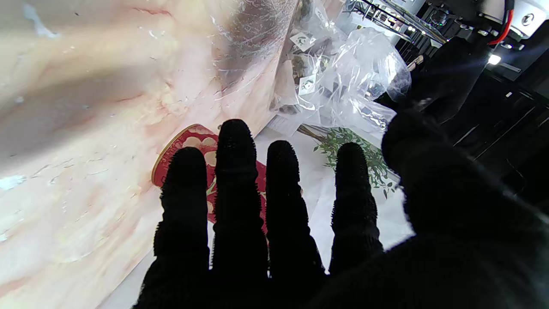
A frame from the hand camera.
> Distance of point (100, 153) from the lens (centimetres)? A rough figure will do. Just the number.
19
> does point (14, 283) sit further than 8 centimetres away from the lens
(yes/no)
yes
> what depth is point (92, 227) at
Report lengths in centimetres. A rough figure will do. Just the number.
23
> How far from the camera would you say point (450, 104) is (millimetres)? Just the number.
279
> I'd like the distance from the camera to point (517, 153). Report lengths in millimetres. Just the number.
2279
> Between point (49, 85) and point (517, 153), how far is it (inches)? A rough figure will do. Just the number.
130
